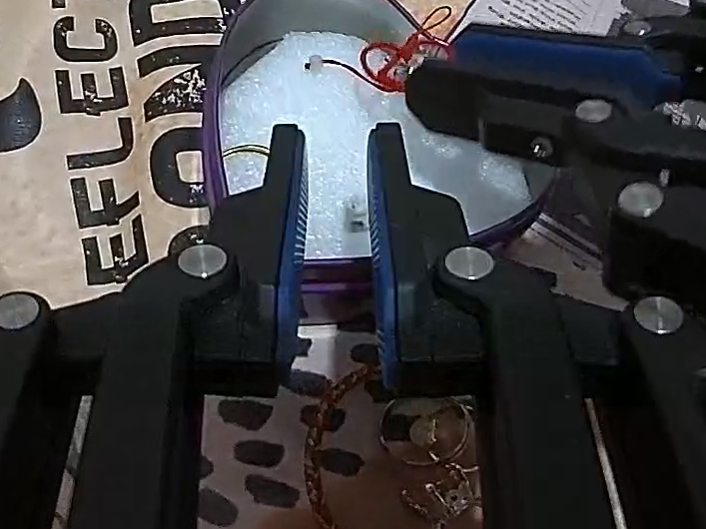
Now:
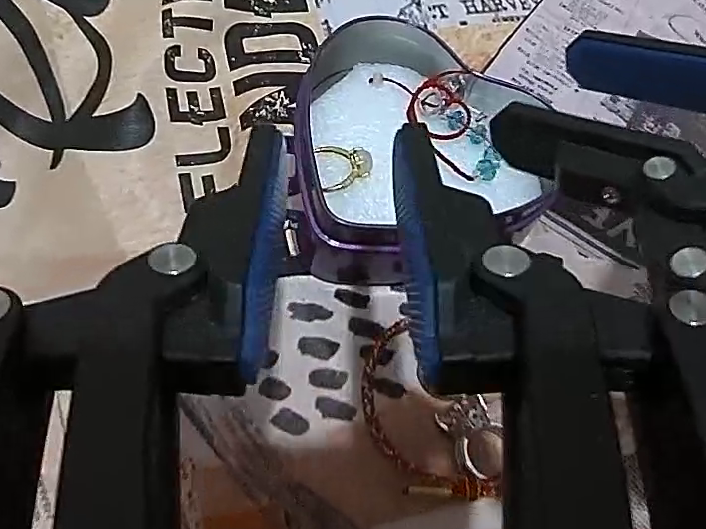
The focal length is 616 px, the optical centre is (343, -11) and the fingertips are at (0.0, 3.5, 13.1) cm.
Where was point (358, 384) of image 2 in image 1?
[299, 459]
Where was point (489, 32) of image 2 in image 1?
out of view
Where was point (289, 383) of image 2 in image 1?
[211, 458]
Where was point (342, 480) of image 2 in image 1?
out of view
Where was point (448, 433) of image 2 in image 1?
[420, 515]
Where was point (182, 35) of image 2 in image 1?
[76, 4]
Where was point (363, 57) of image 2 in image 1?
[297, 24]
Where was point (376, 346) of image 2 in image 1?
[322, 407]
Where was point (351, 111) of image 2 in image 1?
[279, 96]
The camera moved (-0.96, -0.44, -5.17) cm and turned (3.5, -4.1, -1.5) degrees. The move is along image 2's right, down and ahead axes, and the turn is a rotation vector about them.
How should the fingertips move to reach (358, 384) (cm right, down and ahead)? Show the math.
In image 1: (299, 459)
Lens distortion: too large to triangulate
Depth by eye ~ 15.5 cm
Right of the camera ~ 0.5 cm
Down from the camera ~ 11.7 cm
From the fingertips = (right, down, depth) - fingertips = (0.5, 11.7, 15.5) - (0.0, 3.5, 13.1) = (0.5, 8.2, 2.4) cm
Between the fingers? no
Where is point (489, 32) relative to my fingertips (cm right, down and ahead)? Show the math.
In image 1: out of view, so can't triangulate
Depth by eye ~ 29.1 cm
Right of the camera ~ 7.1 cm
Down from the camera ~ 2.1 cm
From the fingertips = (right, down, depth) - fingertips = (7.1, 2.1, 29.1) - (0.0, 3.5, 13.1) = (7.1, -1.4, 16.0) cm
Between the fingers? no
